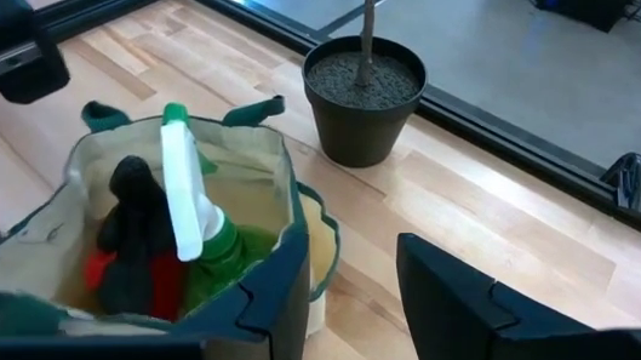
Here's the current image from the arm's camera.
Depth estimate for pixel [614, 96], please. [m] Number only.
1.93

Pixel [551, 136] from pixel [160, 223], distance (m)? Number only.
1.88

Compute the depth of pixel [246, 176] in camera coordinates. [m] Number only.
0.27

